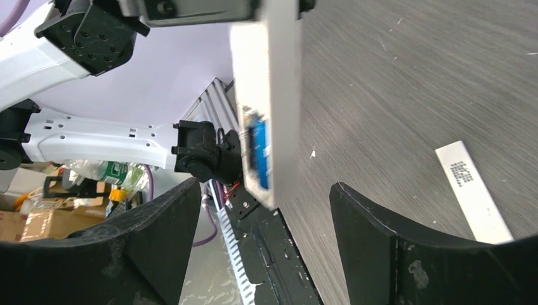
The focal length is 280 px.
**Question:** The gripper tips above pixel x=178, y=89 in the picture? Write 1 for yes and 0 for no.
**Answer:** 0.

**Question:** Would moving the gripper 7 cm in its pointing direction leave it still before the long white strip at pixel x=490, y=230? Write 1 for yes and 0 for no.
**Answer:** 0

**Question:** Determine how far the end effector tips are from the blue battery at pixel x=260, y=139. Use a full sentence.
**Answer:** The straight-line distance between the gripper tips and the blue battery at pixel x=260, y=139 is 2.5 cm.

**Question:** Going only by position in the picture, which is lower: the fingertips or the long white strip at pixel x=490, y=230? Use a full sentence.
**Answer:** In the picture, the long white strip at pixel x=490, y=230 appears lower than the fingertips.

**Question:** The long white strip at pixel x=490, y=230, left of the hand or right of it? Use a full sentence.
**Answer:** With respect to the fingers, the long white strip at pixel x=490, y=230 is located on the right.

